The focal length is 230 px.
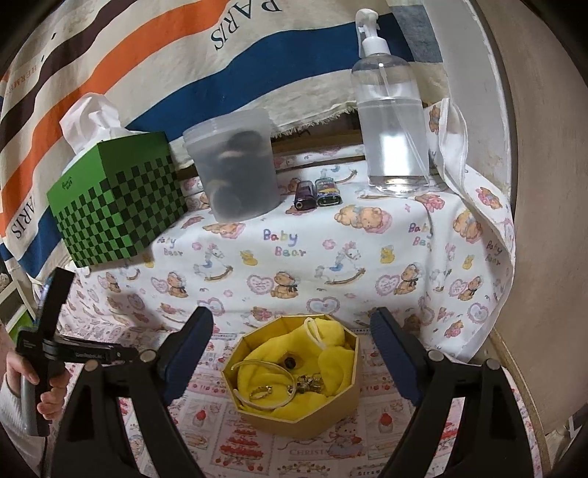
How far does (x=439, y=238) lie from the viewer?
171 mm

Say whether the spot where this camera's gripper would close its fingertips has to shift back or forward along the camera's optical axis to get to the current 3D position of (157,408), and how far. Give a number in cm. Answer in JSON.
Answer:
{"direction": "back", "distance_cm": 8.6}

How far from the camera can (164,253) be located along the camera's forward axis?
0.23 metres

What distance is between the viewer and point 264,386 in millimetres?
177

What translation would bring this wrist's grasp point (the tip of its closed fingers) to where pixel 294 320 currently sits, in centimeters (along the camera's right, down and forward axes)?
(0.1, 4.1, 10.4)

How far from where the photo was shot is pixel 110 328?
30.8 cm

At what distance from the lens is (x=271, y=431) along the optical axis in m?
0.14

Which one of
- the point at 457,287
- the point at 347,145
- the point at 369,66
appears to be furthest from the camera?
the point at 347,145

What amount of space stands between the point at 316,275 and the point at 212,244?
0.351 feet

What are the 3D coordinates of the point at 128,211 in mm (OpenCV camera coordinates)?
(-177, -39, 195)

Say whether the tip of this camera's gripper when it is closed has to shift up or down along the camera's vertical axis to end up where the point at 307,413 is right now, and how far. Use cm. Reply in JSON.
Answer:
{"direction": "down", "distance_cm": 8.3}

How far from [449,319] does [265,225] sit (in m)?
0.26

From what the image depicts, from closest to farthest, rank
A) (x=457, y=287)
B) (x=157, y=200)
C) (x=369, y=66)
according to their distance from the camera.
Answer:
1. (x=369, y=66)
2. (x=457, y=287)
3. (x=157, y=200)

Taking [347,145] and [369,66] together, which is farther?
[347,145]

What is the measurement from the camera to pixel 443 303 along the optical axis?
21.8cm

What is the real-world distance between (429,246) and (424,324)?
0.294 feet

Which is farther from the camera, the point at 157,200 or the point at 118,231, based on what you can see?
the point at 157,200

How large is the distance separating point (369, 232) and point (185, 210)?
0.868ft

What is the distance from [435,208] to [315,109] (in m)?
0.16

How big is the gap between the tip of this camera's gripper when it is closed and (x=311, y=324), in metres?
0.09

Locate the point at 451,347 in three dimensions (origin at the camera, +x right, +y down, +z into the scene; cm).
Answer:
(23.4, 14.7, 24.7)

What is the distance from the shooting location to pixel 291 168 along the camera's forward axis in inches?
11.16

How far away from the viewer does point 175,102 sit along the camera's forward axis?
0.745 feet

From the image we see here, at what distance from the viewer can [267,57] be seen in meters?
0.18

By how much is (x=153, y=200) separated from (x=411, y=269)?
0.31 metres

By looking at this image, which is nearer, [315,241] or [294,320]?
[315,241]

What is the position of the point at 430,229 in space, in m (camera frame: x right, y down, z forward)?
(0.127, -0.017, 0.179)
